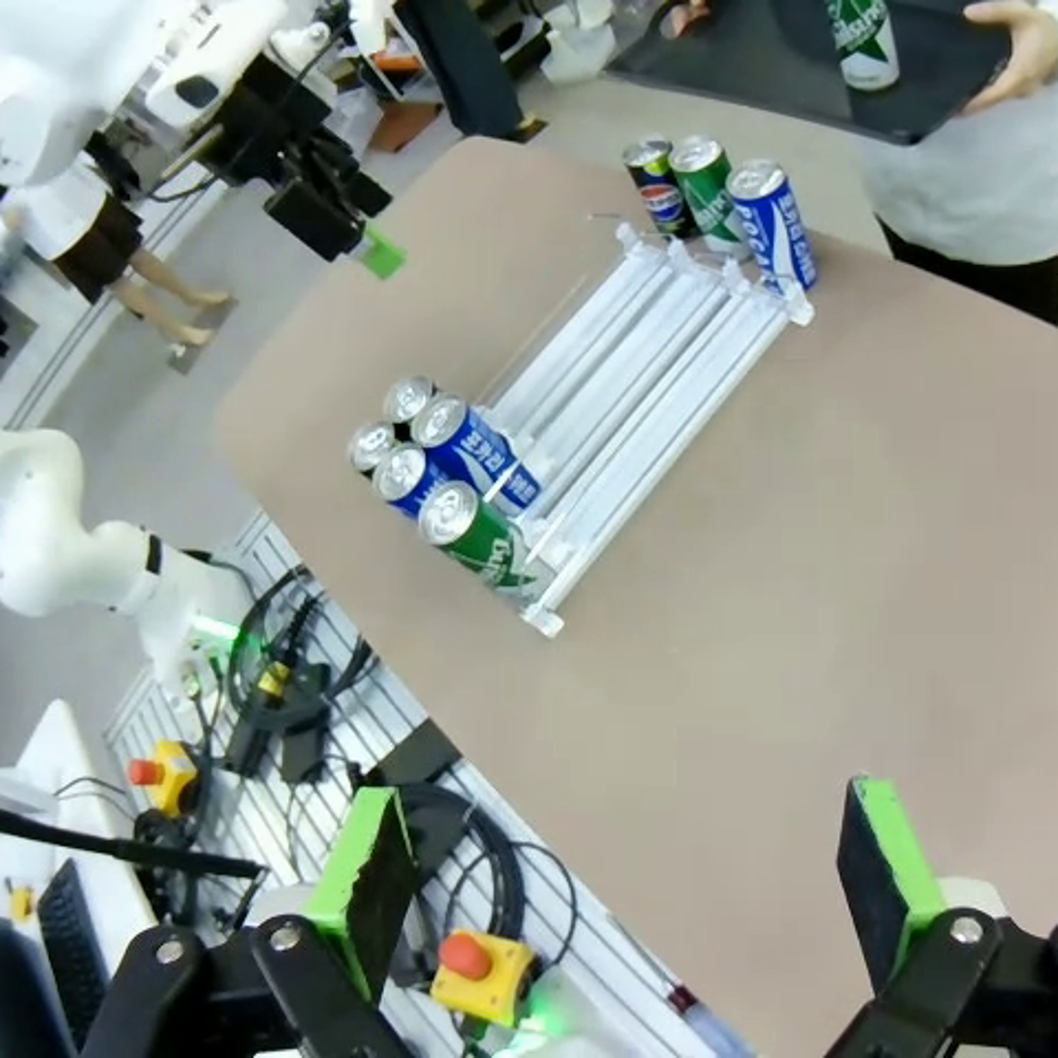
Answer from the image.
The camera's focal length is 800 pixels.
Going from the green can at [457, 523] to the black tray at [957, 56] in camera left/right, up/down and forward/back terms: 391 millimeters to the right, 381 millimeters up and 46 millimeters back.
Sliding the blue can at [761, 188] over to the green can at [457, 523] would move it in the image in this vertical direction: down.
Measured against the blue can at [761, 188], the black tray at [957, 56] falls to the right in the image.
